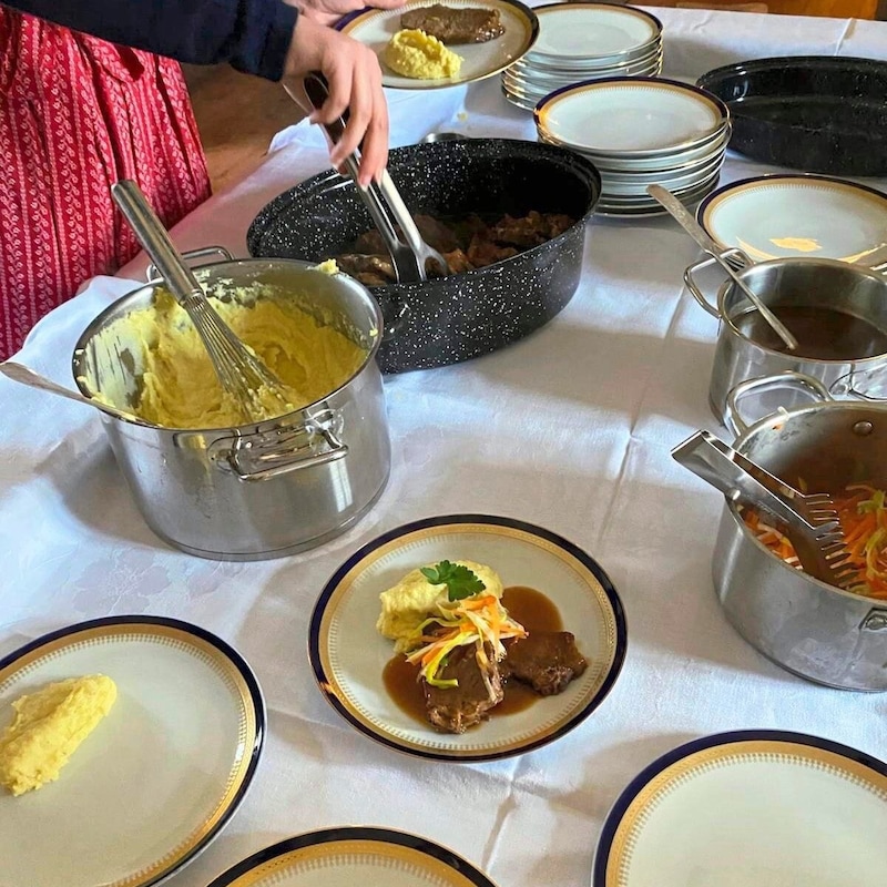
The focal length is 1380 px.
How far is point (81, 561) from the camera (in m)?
1.34
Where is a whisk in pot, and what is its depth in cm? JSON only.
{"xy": [202, 313], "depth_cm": 132.4}
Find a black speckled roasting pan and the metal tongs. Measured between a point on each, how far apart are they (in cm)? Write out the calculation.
Black speckled roasting pan: pixel (449, 192), depth ≈ 170.2 cm
Metal tongs: pixel (379, 200), depth ≈ 150.5 cm
Offset across the image ≈ 8.9 cm
Depth offset = 170.2 - 150.5 = 19.7 cm
Total distance = √(offset across the image² + depth offset²) = √(8.9² + 19.7²) = 21.6 cm
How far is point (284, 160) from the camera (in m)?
1.88
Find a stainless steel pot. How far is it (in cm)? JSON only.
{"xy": [253, 458], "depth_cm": 122.9}
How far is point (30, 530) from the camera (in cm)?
133.9
